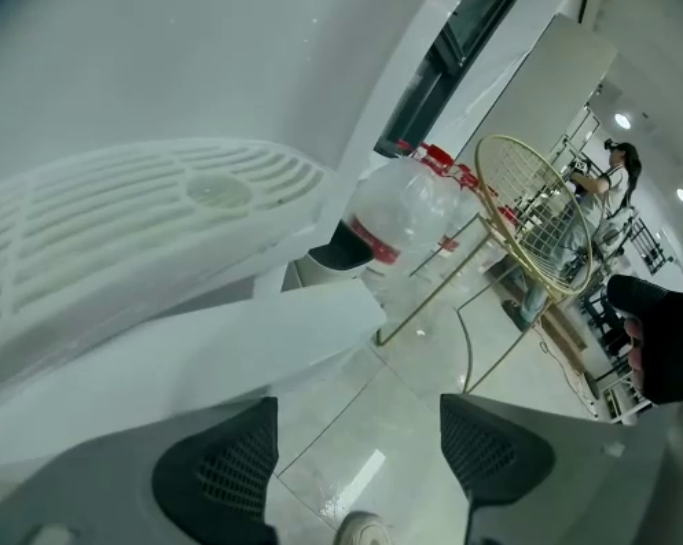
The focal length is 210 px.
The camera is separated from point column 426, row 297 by 92.9 cm.
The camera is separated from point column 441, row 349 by 71.1 cm.
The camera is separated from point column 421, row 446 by 41.0 cm.
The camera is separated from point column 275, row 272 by 21.0 cm.
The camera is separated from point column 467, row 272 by 107.8 cm.
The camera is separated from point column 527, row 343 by 108.4 cm.
